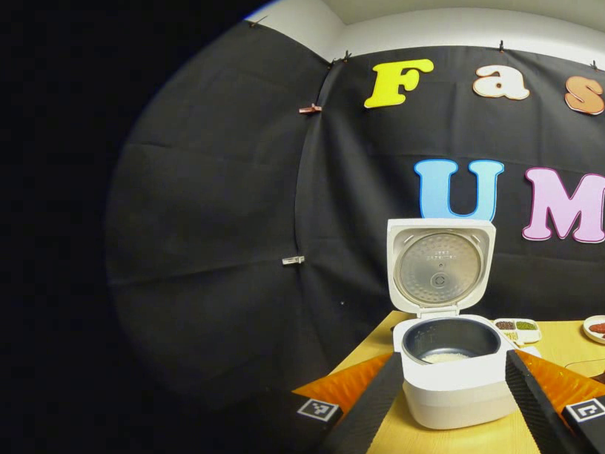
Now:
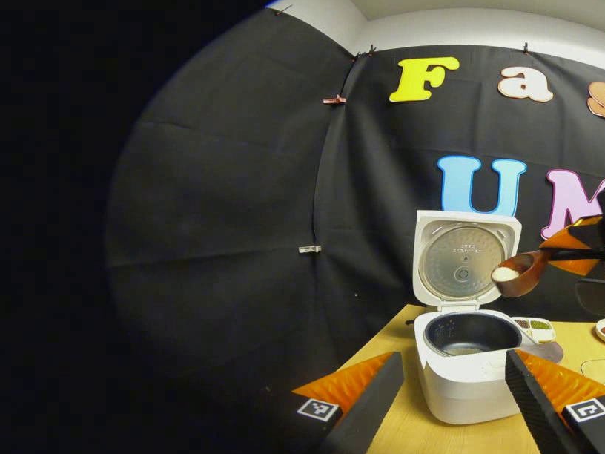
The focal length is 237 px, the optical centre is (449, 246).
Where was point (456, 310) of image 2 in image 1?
[435, 316]
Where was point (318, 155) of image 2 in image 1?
[296, 165]
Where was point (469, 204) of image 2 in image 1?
[448, 207]
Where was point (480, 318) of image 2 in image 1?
[461, 323]
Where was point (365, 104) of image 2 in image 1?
[340, 112]
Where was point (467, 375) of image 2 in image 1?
[445, 384]
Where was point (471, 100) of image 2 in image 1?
[447, 102]
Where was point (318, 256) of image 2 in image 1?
[302, 267]
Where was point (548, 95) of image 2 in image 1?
[524, 92]
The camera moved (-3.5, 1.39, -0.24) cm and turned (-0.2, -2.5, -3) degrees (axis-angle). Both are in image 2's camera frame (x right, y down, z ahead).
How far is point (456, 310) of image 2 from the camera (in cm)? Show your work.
Match in image 1: (435, 316)
Lens distortion: too large to triangulate
Estimated depth ≈ 56.2 cm
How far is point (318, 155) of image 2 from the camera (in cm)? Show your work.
Match in image 1: (296, 165)
Lens distortion: too large to triangulate
Estimated depth ≈ 81.6 cm
